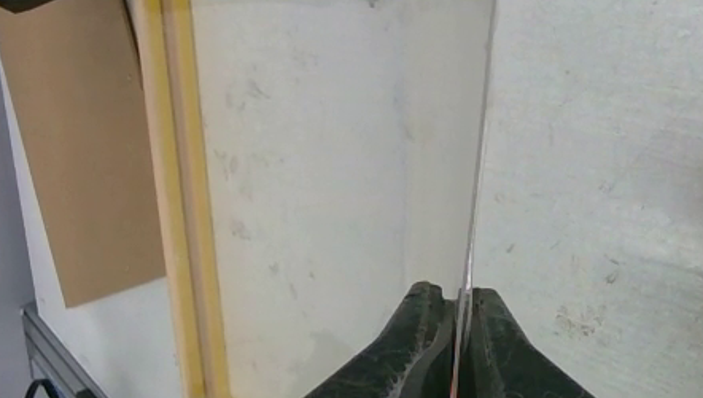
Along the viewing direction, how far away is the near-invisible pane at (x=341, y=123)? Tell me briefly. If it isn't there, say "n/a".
Along the camera's viewing axis, the near-invisible pane at (x=341, y=123) is 27.3 centimeters out.
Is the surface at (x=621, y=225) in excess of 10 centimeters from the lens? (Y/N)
Y
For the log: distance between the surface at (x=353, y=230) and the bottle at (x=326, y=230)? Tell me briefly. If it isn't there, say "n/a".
n/a
